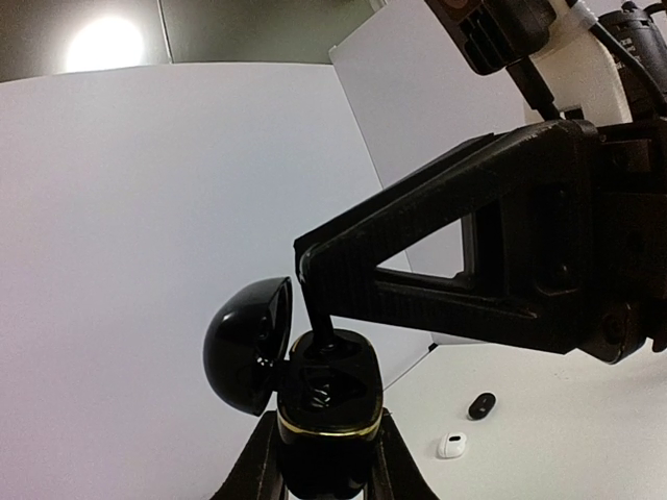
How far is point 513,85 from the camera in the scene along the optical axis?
2.168 ft

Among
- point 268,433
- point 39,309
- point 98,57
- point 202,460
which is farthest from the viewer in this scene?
point 98,57

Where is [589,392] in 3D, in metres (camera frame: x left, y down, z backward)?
(-0.455, 0.254, -0.454)

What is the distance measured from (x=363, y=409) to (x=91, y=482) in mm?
661

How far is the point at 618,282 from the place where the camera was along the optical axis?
73 millimetres

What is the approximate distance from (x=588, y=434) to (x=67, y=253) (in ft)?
2.874

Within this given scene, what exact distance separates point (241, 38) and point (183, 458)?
1102 millimetres

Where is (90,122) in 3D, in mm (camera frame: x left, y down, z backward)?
(453, -236, -560)

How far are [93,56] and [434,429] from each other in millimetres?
1140

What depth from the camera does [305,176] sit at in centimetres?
85.7

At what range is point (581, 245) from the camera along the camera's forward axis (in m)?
0.077

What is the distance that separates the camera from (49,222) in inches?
19.28

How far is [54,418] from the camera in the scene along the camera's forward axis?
42.4 cm

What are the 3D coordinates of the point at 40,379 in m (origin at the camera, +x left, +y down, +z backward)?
(0.466, 0.224, -0.426)

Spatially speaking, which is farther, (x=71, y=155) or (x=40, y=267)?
(x=71, y=155)

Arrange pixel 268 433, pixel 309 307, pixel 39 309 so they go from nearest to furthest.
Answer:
pixel 268 433
pixel 309 307
pixel 39 309

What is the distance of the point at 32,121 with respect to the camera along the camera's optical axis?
486 mm

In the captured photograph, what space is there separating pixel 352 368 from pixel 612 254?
0.077 meters

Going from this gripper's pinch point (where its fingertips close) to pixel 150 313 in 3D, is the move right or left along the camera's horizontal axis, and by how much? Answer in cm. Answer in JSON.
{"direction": "left", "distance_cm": 30.8}

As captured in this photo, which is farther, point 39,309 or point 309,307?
point 39,309

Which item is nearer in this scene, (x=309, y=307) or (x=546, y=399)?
(x=309, y=307)

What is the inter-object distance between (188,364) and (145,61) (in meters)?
0.759

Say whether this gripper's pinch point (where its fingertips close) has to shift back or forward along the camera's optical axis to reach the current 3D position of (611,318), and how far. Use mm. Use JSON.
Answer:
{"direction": "back", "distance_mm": 21}

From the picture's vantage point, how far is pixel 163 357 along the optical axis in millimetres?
569

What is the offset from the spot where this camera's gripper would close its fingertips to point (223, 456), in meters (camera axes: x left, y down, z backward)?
(0.193, 0.359, -0.493)

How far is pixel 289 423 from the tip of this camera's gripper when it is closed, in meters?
0.031

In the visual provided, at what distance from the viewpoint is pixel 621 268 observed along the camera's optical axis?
2.86 inches
